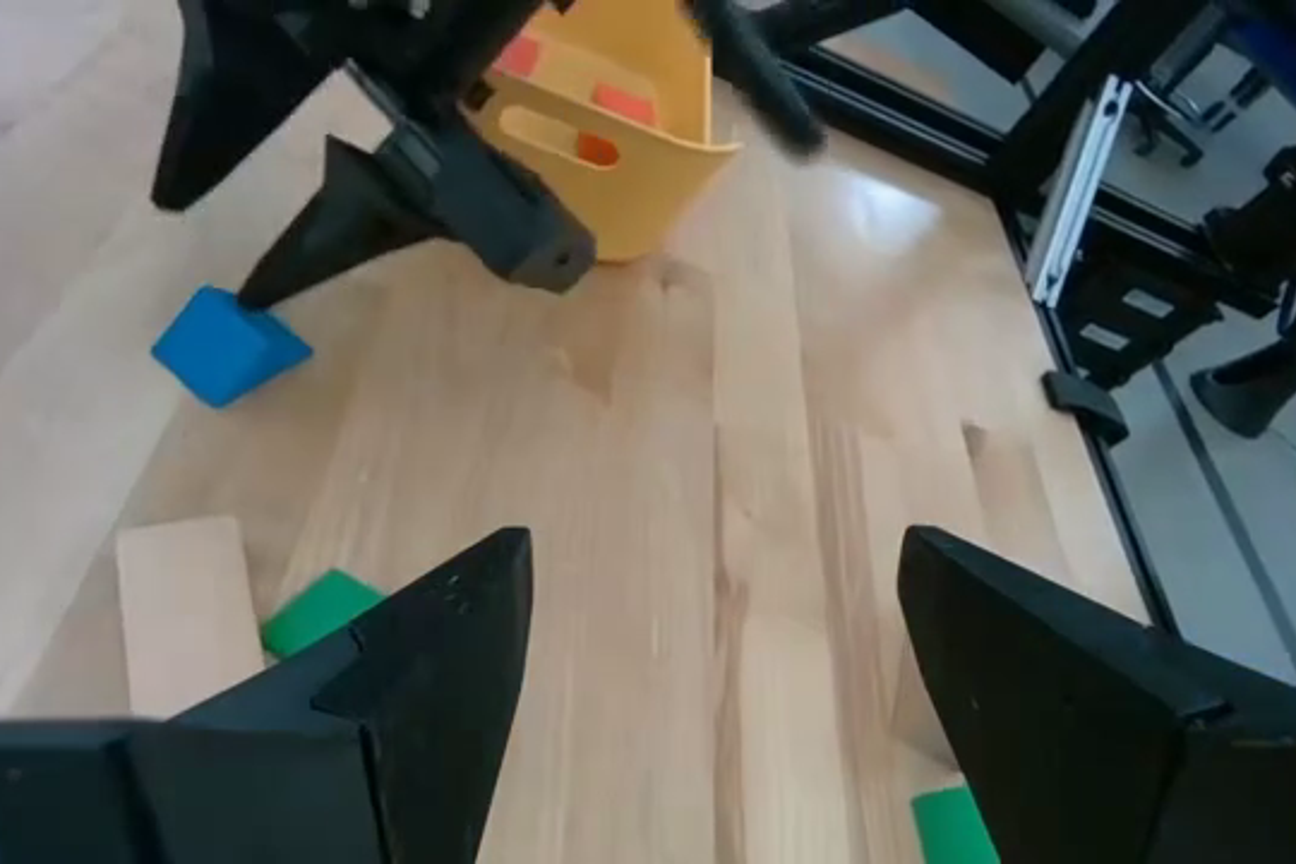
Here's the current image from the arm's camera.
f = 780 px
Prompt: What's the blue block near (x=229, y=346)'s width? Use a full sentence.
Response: Width-wise, the blue block near (x=229, y=346) comes in at 3.2 cm.

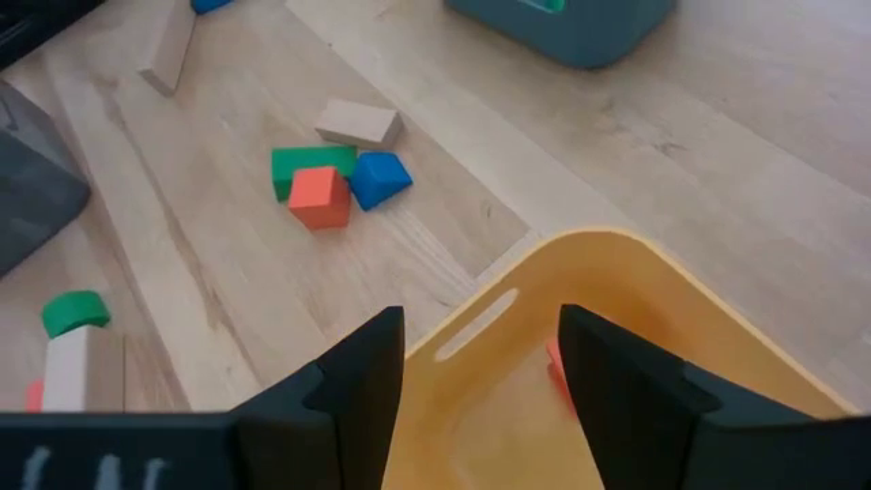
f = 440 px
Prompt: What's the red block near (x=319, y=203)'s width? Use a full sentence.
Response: Width-wise, the red block near (x=319, y=203) comes in at 4.0 cm.

